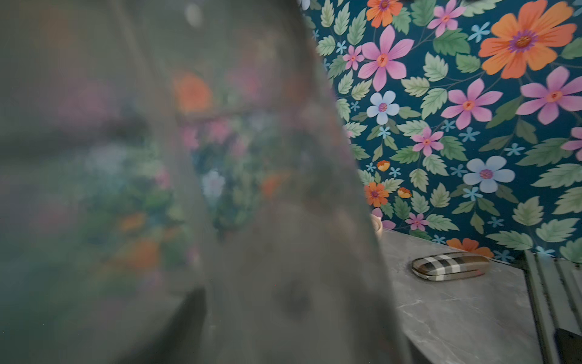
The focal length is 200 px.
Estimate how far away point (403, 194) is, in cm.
62.0
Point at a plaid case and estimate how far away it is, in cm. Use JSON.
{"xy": [449, 266], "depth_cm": 43.1}
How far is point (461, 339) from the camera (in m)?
0.354
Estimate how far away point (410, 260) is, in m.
0.520
